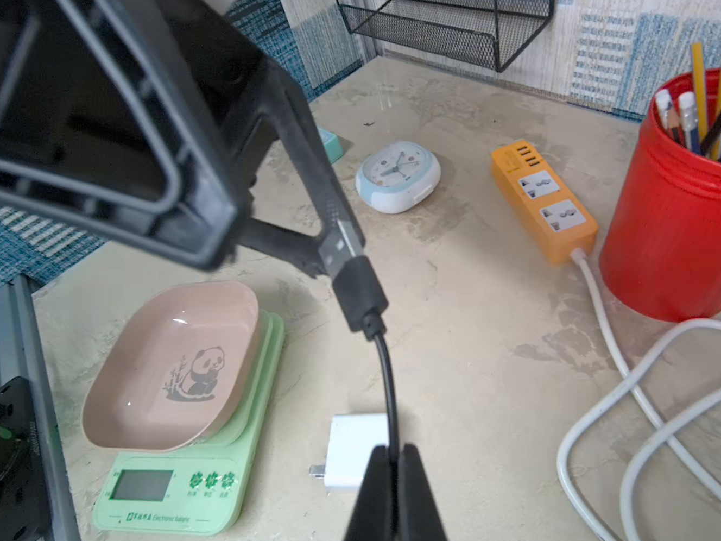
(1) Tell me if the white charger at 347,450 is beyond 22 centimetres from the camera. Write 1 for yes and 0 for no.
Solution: 1
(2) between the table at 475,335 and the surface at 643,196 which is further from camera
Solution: the table at 475,335
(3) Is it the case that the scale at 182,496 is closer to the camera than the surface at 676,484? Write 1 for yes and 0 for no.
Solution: 0
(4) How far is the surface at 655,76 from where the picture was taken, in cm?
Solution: 41.9 centimetres
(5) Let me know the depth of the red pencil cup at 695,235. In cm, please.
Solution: 22.7 centimetres
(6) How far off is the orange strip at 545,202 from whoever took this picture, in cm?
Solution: 37.0 centimetres
